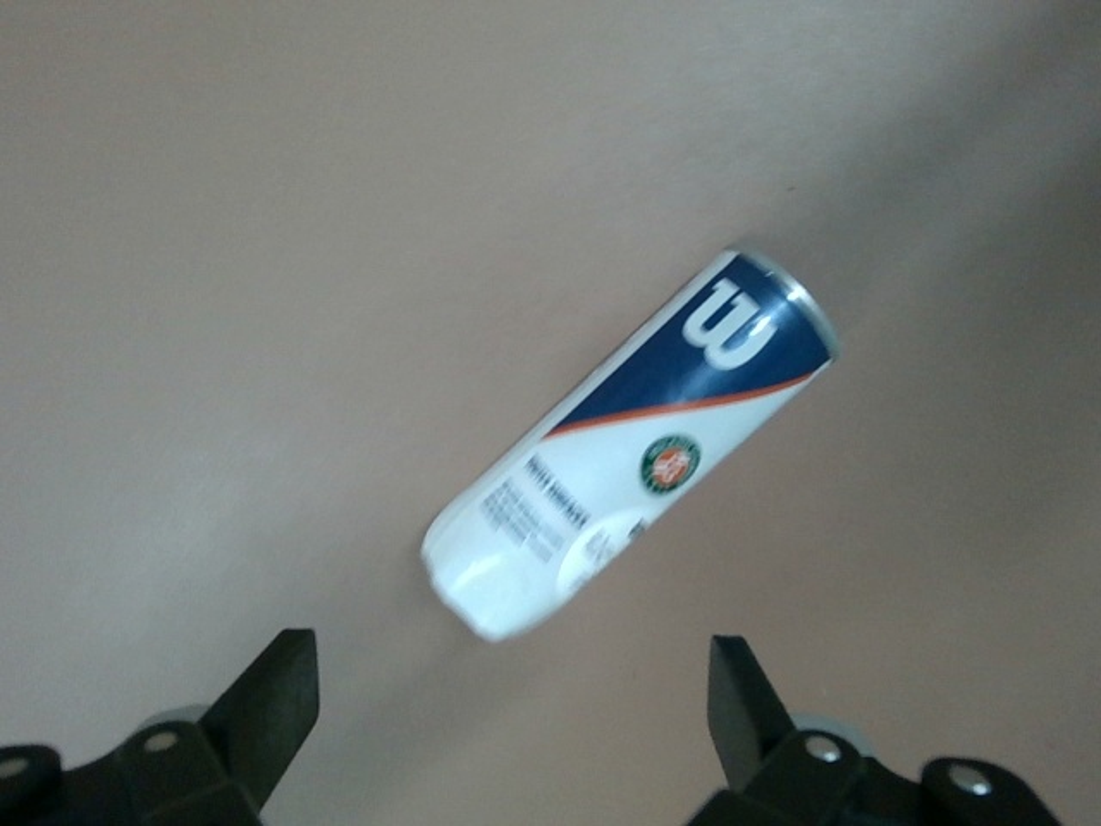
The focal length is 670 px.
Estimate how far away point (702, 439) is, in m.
0.297
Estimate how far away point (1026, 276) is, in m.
0.362
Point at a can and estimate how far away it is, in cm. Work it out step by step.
Pixel: (744, 336)
Endpoints: (448, 604), (800, 285)
Apparent size = sqrt((800 - 448)^2 + (604 - 285)^2) = 475 px
Real size ≈ 21.3 cm
Distance = focal length * real size / apparent size = 670 * 21.3 / 475 = 30.0 cm
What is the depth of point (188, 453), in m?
0.358
